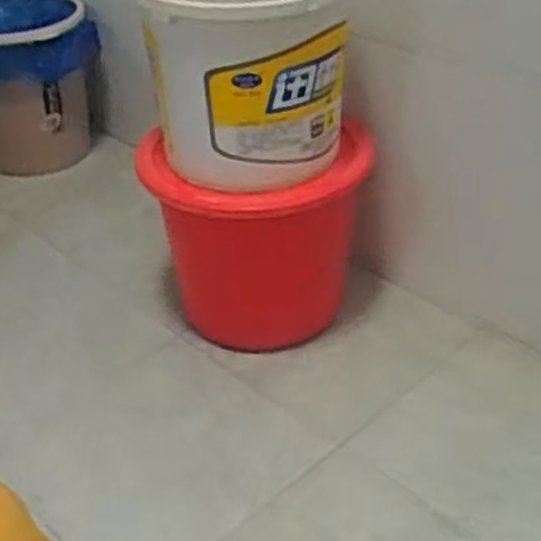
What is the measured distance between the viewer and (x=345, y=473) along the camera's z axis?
103.0 centimetres

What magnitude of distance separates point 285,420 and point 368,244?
1.314ft

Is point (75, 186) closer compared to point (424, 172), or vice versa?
point (424, 172)

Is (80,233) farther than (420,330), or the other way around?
(80,233)

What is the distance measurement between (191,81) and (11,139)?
80.0cm

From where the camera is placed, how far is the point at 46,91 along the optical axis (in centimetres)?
165.0

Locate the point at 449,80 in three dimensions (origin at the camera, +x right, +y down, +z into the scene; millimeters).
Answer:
(236, -251, 1118)

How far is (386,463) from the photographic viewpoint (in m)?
1.039

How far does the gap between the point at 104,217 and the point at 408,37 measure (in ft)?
2.540

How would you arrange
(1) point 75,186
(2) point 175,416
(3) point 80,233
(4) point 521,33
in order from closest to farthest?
(4) point 521,33 < (2) point 175,416 < (3) point 80,233 < (1) point 75,186

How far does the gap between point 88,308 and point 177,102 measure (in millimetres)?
418

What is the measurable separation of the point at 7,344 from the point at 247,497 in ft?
1.545

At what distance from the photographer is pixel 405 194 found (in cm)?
130.3

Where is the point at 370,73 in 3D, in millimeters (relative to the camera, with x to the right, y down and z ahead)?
(141, -279, 1204)

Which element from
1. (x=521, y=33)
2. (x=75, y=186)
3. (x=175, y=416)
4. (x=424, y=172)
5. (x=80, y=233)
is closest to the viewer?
(x=521, y=33)

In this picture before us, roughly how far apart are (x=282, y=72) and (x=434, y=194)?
0.381m

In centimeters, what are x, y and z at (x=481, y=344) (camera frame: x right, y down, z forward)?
(30.0, 10.4, 122.5)

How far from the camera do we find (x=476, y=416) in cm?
110.1

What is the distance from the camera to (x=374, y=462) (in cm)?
104.2

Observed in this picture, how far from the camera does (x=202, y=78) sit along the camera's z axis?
1025 millimetres

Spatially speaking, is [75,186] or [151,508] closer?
[151,508]

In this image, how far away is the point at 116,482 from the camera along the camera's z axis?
1.070 meters

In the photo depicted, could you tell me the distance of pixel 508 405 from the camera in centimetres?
112.2
